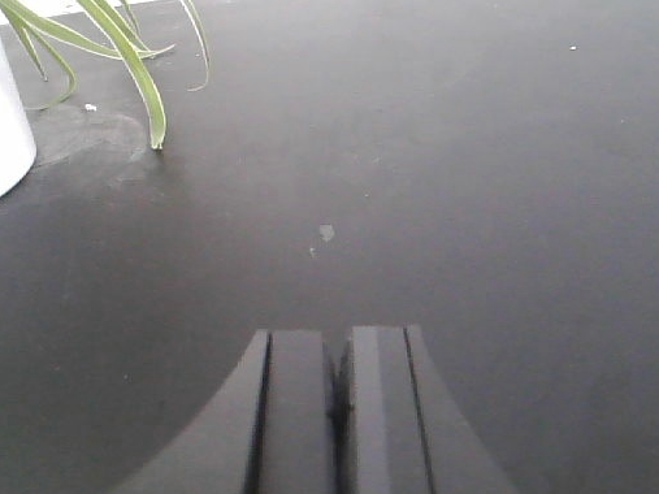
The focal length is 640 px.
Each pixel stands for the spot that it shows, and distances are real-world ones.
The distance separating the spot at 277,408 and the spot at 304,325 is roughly 21.3 centimetres.
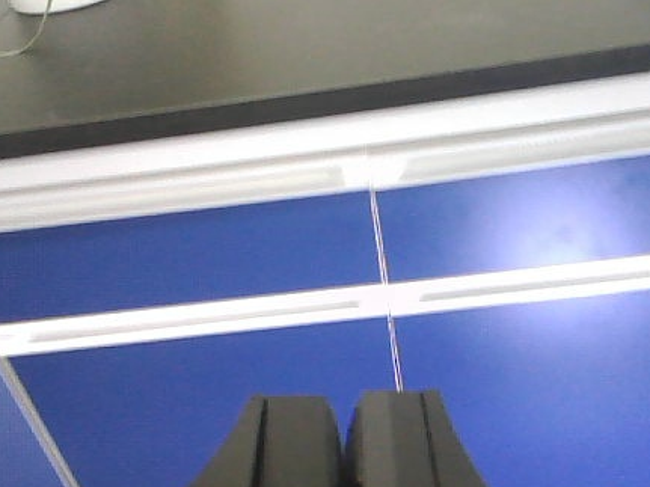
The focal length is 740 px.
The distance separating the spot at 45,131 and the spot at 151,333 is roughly 23.6 centimetres.
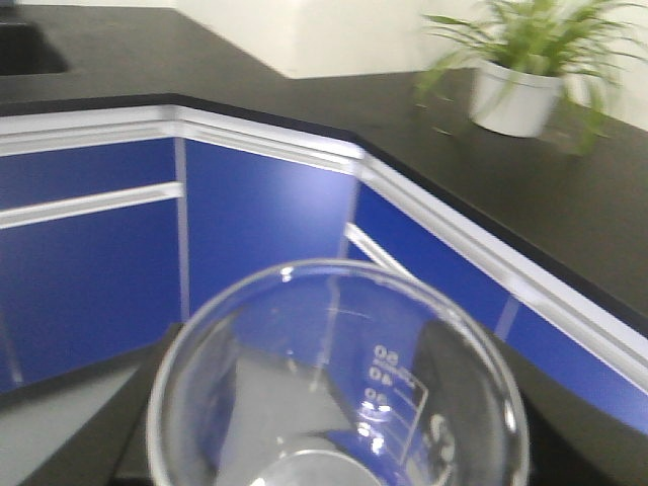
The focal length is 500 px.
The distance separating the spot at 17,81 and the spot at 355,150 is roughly 65.2 centimetres.
